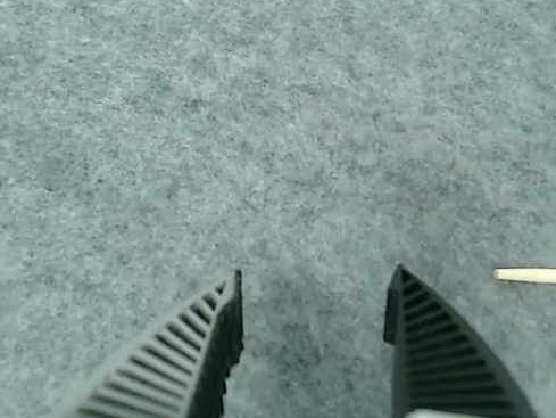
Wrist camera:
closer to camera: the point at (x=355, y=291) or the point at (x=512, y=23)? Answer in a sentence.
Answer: In this photo, of the point at (x=355, y=291) and the point at (x=512, y=23), the one closer to the camera is the point at (x=355, y=291).
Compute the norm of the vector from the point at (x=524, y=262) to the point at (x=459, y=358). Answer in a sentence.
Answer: From the point at (x=524, y=262) to the point at (x=459, y=358) it is 9.9 centimeters.
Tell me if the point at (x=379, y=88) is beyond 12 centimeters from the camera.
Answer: Yep
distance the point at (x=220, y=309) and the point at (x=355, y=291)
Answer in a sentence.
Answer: Between the point at (x=220, y=309) and the point at (x=355, y=291), the distance is 6.9 centimeters.
